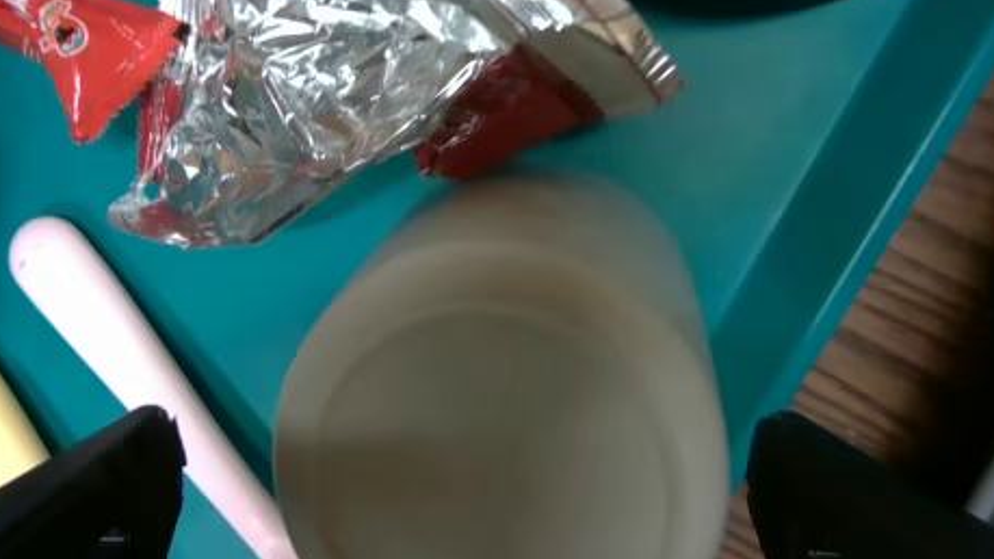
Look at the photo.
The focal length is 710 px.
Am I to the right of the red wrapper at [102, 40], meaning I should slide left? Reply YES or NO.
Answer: YES
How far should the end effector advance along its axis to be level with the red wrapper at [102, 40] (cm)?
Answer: 9.0 cm
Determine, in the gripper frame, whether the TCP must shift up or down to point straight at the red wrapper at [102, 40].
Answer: up
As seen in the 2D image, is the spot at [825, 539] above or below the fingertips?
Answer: below
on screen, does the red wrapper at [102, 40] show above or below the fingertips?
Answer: above
